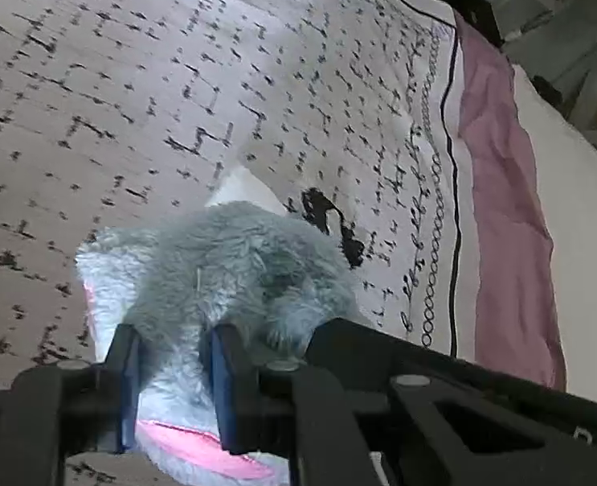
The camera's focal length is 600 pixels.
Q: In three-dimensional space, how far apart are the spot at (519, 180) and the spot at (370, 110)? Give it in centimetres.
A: 20.2cm
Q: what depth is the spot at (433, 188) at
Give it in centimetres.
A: 55.3cm
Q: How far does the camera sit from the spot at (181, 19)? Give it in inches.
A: 17.7in
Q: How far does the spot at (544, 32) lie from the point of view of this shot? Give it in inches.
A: 48.7in
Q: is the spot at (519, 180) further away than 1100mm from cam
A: No
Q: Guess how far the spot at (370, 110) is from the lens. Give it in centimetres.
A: 55.8cm
